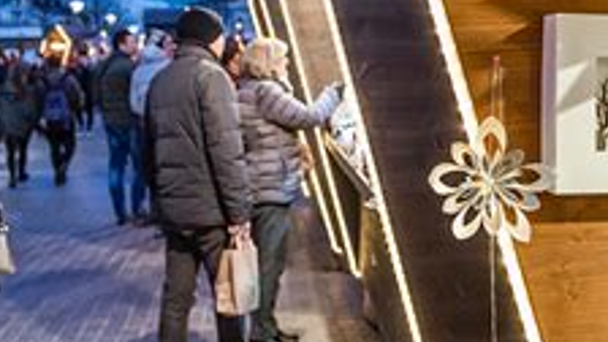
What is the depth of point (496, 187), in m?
2.166
